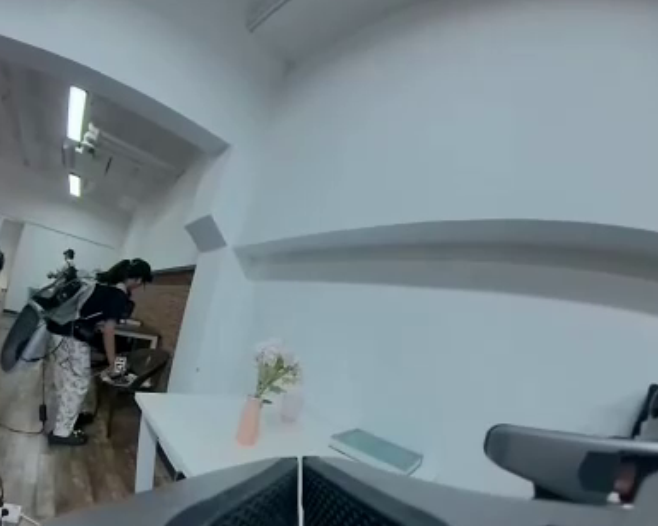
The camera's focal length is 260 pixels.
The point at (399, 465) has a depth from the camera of 54 cm.
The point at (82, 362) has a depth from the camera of 112 cm.
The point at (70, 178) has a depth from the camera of 332 cm.
